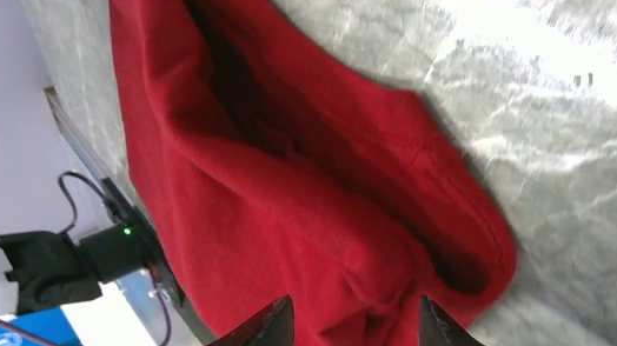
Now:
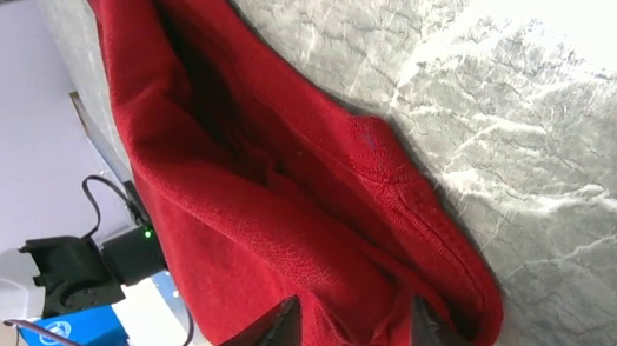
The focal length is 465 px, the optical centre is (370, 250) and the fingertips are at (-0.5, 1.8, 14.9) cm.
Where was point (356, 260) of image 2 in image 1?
[385, 224]
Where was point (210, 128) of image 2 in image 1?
[230, 109]
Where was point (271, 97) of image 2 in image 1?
[299, 77]
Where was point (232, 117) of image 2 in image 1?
[254, 98]
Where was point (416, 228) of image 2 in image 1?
[444, 191]
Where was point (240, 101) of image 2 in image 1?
[265, 82]
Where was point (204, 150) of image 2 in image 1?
[226, 128]
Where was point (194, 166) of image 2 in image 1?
[222, 140]
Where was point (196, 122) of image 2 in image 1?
[220, 101]
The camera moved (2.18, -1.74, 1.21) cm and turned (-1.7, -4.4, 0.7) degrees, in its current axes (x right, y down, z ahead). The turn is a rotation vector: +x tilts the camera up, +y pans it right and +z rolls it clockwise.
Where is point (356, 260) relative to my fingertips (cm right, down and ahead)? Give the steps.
Match in image 1: (385, 224)
Lens distortion: small
With the camera's turn undone = (385, 224) rotated by (1.7, 4.4, -0.7) degrees = (421, 210)
Disparity in x = 421 - 356 = 65 px
Pixels from centre = 421 - 370 = 51 px
Depth = (focal length * move right - pixels from centre * move ahead) / disparity = (465 * 2.18 - 51 * 1.21) / 65 = (1013.7 - 61.71) / 65 = 951.99 / 65 = 14.6 cm
Right of the camera = (x - centre x) * depth / focal length = (356 - 370) * 14.6 / 465 = -0.4 cm
Down from the camera = (y - centre y) * depth / focal length = (260 - 250) * 14.6 / 465 = 0.3 cm
From the fingertips = (right, down, depth) - fingertips = (-0.4, 0.3, 14.6) - (-0.5, 1.8, 14.9) = (0.1, -1.5, -0.3) cm
Is that point where the fingertips would close? maybe
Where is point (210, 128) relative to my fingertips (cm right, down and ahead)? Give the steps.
Match in image 1: (230, 109)
Lens distortion: small
With the camera's turn undone = (230, 109) rotated by (1.7, 4.4, -0.7) degrees = (265, 98)
Disparity in x = 265 - 210 = 55 px
Pixels from centre = 265 - 370 = -105 px
Depth = (focal length * move right - pixels from centre * move ahead) / disparity = (465 * 2.18 - (-105) * 1.21) / 55 = (1013.7 - (-127.05)) / 55 = 1140.75 / 55 = 20.7 cm
Right of the camera = (x - centre x) * depth / focal length = (210 - 370) * 20.7 / 465 = -7.1 cm
Down from the camera = (y - centre y) * depth / focal length = (128 - 250) * 20.7 / 465 = -5.4 cm
From the fingertips = (right, down, depth) - fingertips = (-7.1, -5.4, 20.7) - (-0.5, 1.8, 14.9) = (-6.6, -7.2, 5.8) cm
Is that point where the fingertips would close? no
